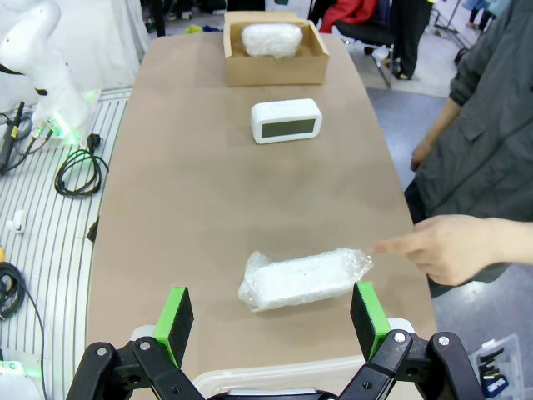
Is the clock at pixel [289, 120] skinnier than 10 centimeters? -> yes
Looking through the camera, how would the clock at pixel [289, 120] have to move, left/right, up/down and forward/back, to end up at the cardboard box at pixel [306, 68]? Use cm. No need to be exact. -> right 5 centimeters / up 16 centimeters / forward 10 centimeters
